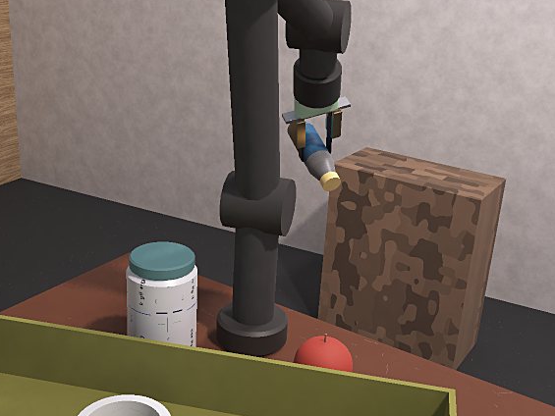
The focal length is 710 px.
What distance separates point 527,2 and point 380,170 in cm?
87.3

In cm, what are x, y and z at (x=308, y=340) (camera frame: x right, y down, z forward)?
(3.6, 15.1, 81.5)

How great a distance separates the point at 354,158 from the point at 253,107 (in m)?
1.868

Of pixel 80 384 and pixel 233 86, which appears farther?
pixel 80 384

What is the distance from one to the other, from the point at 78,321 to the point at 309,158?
42.6 cm

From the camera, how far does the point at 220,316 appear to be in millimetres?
899

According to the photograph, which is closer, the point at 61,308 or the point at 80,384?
the point at 80,384

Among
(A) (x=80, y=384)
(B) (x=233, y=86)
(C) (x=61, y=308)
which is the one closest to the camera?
(B) (x=233, y=86)

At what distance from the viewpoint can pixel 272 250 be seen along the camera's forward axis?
33.67 inches

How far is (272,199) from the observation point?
81.3 cm

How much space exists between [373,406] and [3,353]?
41.5 cm

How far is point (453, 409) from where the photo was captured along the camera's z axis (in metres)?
0.685

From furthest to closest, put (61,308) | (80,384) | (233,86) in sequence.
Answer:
(61,308)
(80,384)
(233,86)

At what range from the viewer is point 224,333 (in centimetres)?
88.1

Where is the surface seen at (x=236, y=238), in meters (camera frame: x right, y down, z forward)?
(-0.049, 0.037, 0.857)

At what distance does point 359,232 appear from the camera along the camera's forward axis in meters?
2.540

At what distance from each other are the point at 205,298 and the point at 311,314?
1.878 meters

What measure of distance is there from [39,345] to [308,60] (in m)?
0.500

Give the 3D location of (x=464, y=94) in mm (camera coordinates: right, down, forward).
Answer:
(748, -455, 2857)

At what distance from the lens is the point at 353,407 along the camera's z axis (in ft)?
2.424

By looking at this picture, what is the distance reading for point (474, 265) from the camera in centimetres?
239.9

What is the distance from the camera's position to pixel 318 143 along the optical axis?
3.710ft
